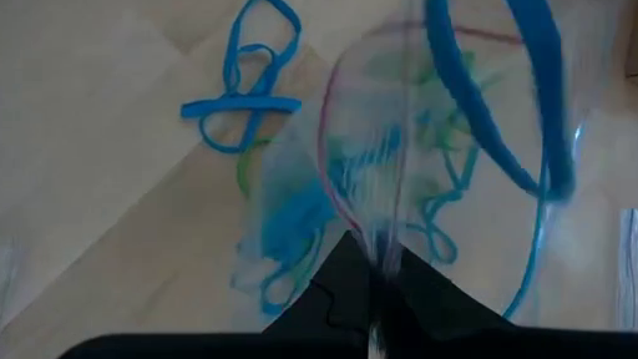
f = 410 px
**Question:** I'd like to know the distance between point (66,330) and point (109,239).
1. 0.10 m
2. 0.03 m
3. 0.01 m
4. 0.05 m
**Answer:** 4

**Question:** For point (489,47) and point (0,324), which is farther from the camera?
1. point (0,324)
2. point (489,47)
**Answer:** 2

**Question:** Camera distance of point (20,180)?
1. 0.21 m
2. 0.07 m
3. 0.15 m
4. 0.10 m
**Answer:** 1

